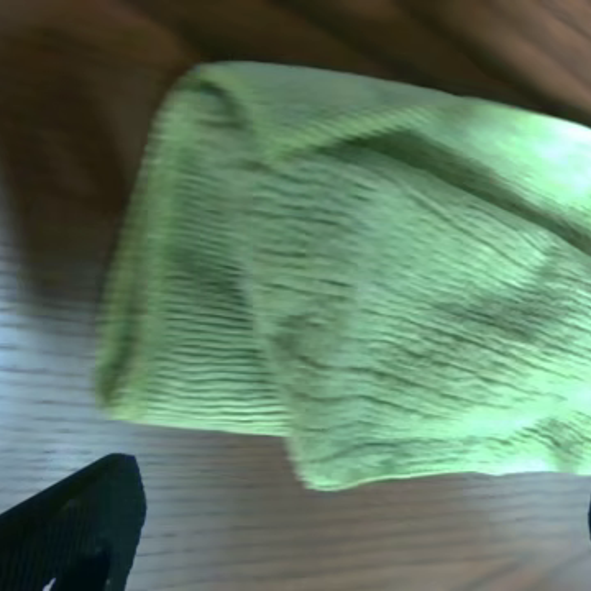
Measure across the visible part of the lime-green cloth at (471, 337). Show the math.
Real size ≈ 11.5 cm
Edges: (448, 471), (512, 109)
Size in the image = √((512 - 448)² + (471 - 109)²) = 368 px
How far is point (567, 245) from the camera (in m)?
0.169
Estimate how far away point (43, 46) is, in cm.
10.8
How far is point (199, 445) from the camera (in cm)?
16.1
